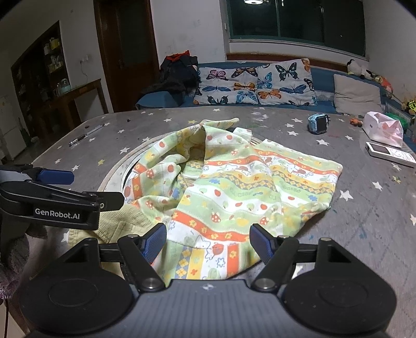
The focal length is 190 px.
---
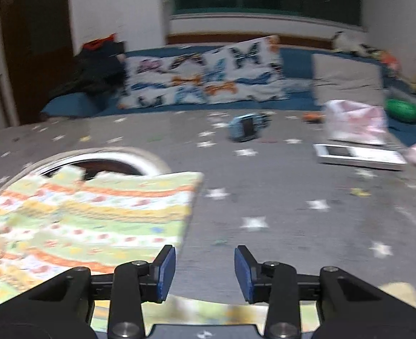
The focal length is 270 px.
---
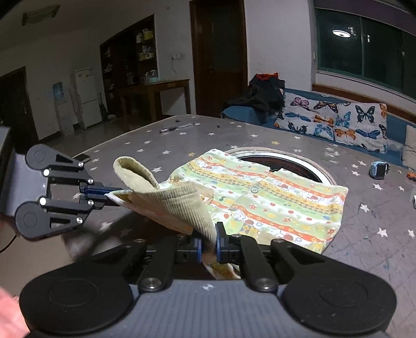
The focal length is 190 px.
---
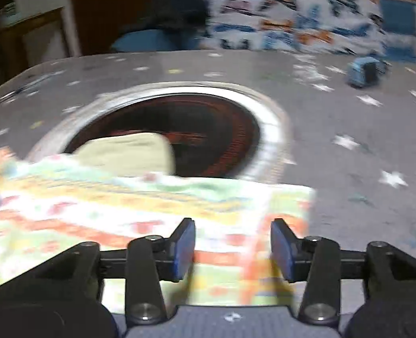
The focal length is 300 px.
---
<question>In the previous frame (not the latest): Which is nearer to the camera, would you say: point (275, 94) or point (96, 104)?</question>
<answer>Point (275, 94).</answer>
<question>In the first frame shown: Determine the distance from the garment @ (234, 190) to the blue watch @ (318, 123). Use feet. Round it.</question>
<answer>1 ft.</answer>
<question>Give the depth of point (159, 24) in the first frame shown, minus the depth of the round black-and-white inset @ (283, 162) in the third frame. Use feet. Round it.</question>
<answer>4 ft.</answer>
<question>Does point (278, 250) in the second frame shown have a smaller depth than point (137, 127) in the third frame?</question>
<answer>Yes.</answer>
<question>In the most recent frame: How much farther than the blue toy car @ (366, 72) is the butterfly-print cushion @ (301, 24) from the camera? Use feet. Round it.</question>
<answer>4 ft.</answer>
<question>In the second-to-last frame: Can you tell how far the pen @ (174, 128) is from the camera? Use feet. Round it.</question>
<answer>2 ft.</answer>
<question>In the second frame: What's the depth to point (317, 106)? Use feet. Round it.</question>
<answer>6 ft.</answer>
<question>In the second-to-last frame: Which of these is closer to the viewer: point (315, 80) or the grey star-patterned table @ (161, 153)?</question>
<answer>The grey star-patterned table @ (161, 153).</answer>
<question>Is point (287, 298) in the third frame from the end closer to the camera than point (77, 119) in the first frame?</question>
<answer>Yes.</answer>
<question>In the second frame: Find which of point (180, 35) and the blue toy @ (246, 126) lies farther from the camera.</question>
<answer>Point (180, 35).</answer>
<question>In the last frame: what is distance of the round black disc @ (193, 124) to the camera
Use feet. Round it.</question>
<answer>1 ft.</answer>
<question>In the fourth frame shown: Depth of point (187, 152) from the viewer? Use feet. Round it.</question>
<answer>1 ft.</answer>
